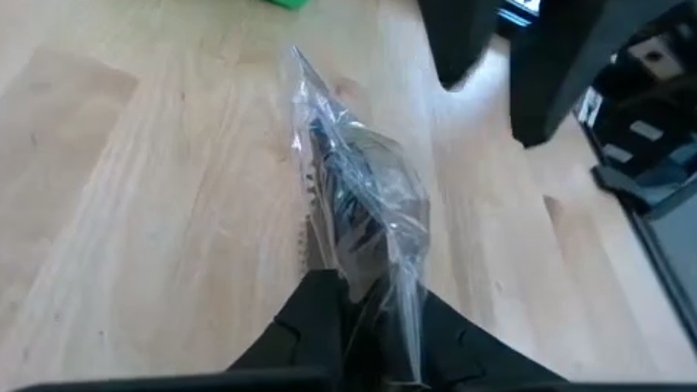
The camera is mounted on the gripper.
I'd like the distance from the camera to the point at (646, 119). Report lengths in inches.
23.8 inches
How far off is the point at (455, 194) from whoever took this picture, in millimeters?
308 millimeters
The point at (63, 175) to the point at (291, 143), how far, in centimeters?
11.8 centimeters
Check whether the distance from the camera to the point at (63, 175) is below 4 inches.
Nope
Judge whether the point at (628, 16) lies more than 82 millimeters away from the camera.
Yep
